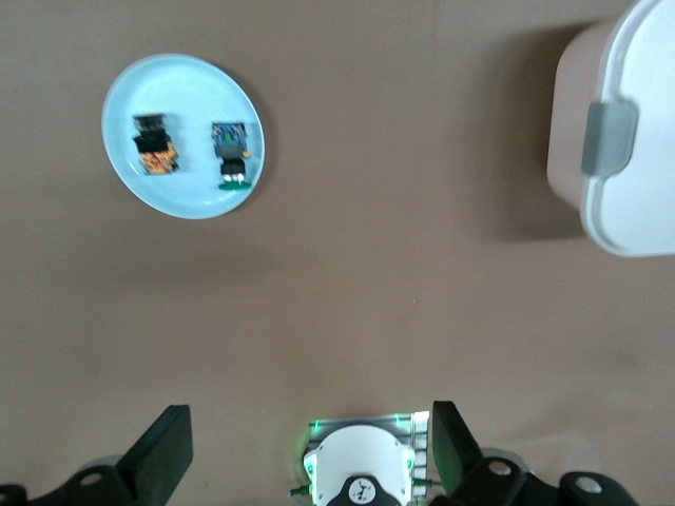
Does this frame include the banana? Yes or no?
no
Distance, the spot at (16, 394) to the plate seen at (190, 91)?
54.9 cm
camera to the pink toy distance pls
pink toy not found
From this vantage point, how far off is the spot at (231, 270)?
55.7 cm
